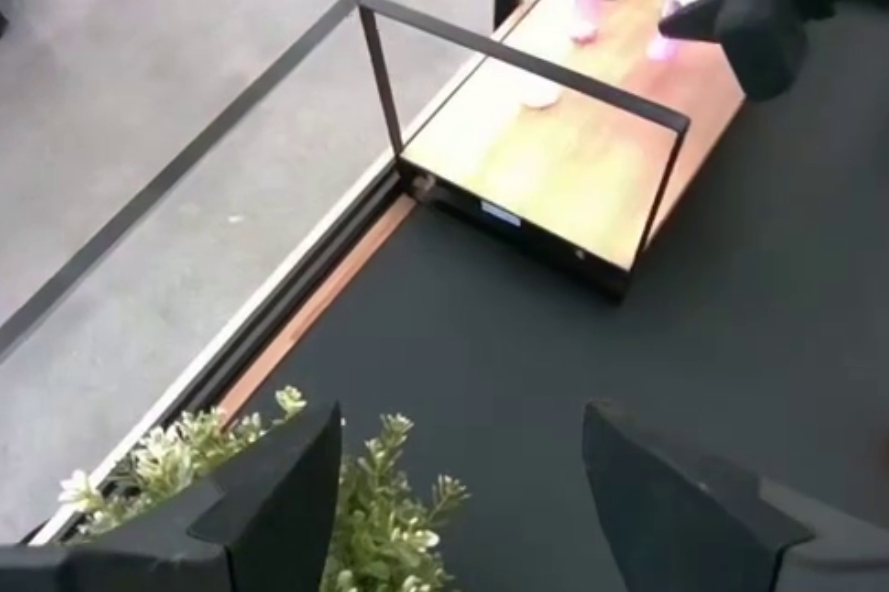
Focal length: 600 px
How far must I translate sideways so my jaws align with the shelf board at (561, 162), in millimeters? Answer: Right by 103 millimeters.
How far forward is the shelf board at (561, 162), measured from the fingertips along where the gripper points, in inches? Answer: ~14.3 inches.
